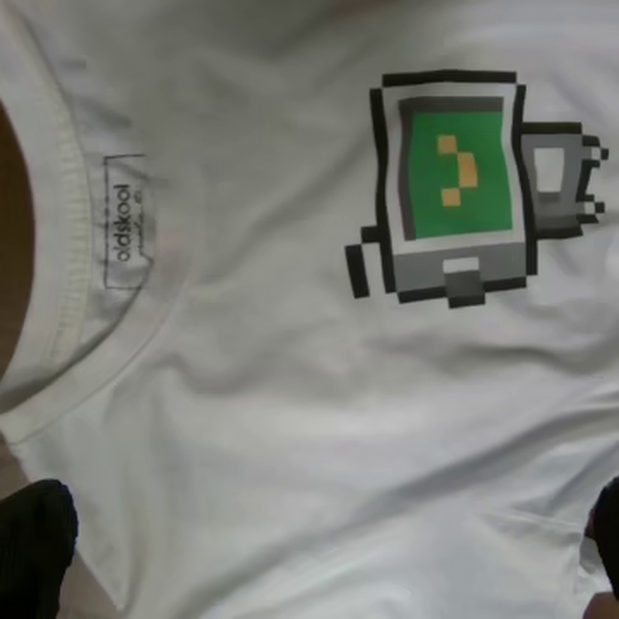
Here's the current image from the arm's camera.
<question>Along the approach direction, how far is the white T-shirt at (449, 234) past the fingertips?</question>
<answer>roughly 19.8 centimeters</answer>
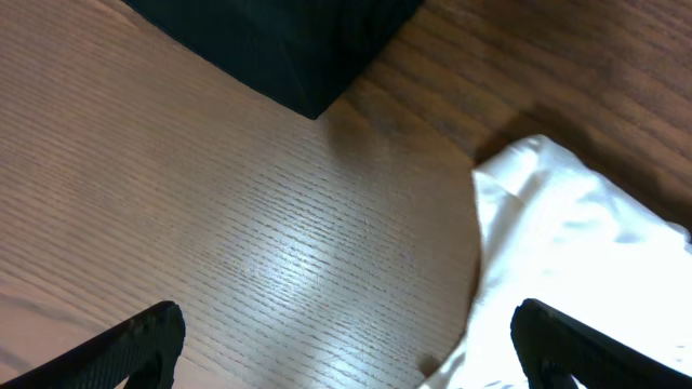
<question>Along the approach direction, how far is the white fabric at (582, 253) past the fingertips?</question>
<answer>roughly 8.1 centimeters</answer>
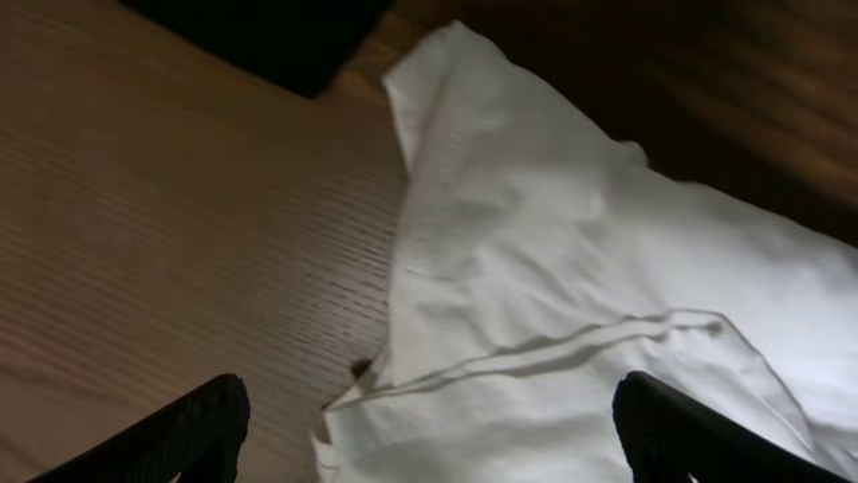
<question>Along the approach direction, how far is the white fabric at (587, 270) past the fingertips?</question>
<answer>roughly 6.9 centimeters</answer>
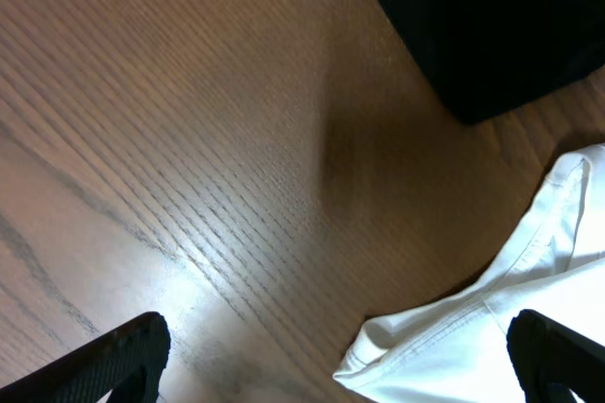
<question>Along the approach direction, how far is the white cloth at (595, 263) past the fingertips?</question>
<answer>roughly 11.0 centimeters</answer>
